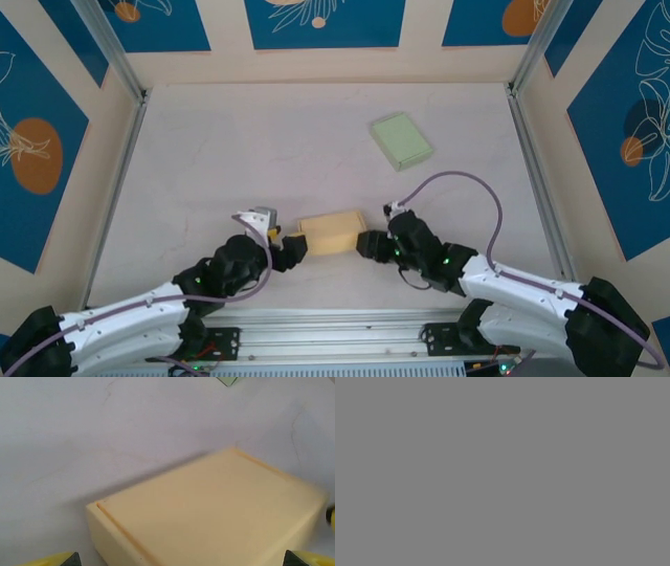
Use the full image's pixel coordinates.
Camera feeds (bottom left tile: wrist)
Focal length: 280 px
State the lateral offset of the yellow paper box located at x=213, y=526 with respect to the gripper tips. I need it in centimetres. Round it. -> 2 centimetres to the right
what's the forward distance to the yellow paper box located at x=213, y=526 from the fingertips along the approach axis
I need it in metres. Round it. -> Around 0.06 metres
